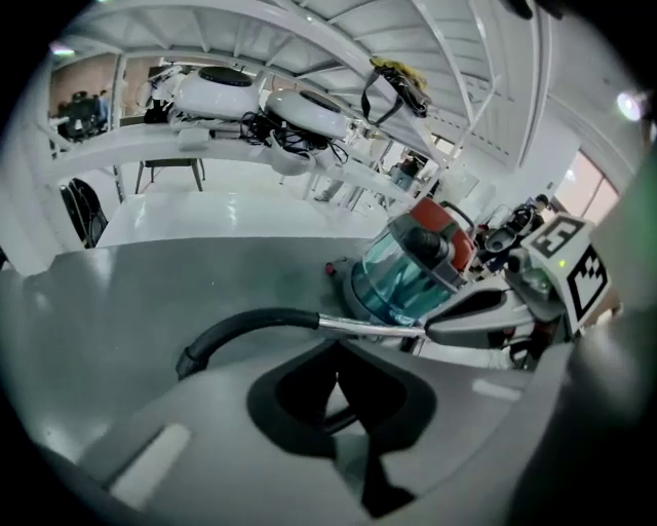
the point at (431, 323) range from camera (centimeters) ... 14
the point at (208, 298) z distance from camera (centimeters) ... 35
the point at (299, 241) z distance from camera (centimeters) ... 69
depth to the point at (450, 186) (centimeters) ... 281
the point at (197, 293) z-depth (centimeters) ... 34
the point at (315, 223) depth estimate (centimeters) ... 114
